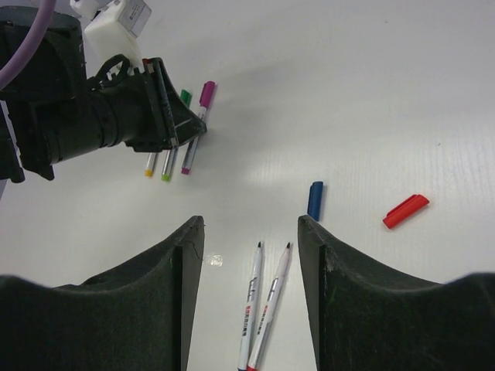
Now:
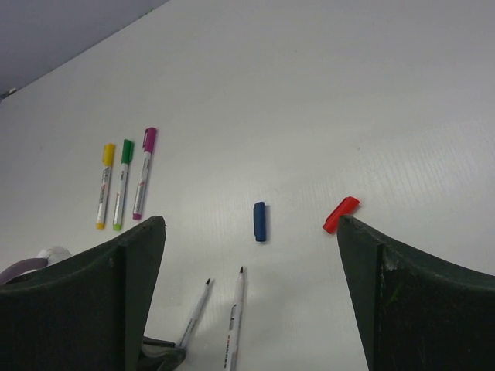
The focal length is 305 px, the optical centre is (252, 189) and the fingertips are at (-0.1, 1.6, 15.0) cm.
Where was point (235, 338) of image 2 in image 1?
[272, 309]
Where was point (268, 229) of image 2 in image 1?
[323, 210]
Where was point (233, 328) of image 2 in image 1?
[271, 299]
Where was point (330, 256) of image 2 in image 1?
[384, 252]
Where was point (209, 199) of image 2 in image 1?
[264, 167]
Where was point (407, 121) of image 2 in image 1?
out of view
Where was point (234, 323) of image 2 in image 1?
[273, 295]
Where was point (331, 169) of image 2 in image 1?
[403, 161]
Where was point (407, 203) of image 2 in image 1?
[483, 213]
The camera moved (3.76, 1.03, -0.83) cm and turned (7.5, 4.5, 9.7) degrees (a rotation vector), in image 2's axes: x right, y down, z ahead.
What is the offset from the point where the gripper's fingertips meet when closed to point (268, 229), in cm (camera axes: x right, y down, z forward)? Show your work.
Match in image 1: (323, 210)
Lens distortion: small
With the camera's turn undone = (323, 210) rotated by (-7.5, -4.5, -9.7) degrees = (305, 240)
Parallax in x = 305 - 268 = 37 px
Pixels from centre = 305 - 252 = 53 px
Depth = (focal length * move right - pixels from centre * move ahead) / parallax = (305 * 3.76 - 53 * (-0.83)) / 37 = (1146.8 - (-43.99)) / 37 = 1190.79 / 37 = 32.2 cm
Right of the camera = (x - centre x) * depth / focal length = (268 - 252) * 32.2 / 305 = 1.7 cm
Down from the camera = (y - centre y) * depth / focal length = (229 - 189) * 32.2 / 305 = 4.2 cm
Offset = (right, down, depth) - fingertips = (1.7, 4.2, 32.2) - (-0.1, 1.6, 15.0) = (1.8, 2.6, 17.2) cm
If I closed now, would that point be between the fingertips? no
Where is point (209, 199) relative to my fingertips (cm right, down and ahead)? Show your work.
Match in image 1: (264, 167)
Lens distortion: small
With the camera's turn undone = (264, 167) rotated by (-7.5, -4.5, -9.7) degrees = (240, 207)
Parallax in x = 240 - 209 = 31 px
Pixels from centre = 240 - 252 = -12 px
Depth = (focal length * move right - pixels from centre * move ahead) / parallax = (305 * 3.76 - (-12) * (-0.83)) / 31 = (1146.8 - 9.96) / 31 = 1136.84 / 31 = 36.7 cm
Right of the camera: about -5.3 cm
Down from the camera: about 1.1 cm
Offset = (right, down, depth) - fingertips = (-5.3, 1.1, 36.7) - (-0.1, 1.6, 15.0) = (-5.2, -0.5, 21.7) cm
If I closed now, would that point be between the fingertips? no
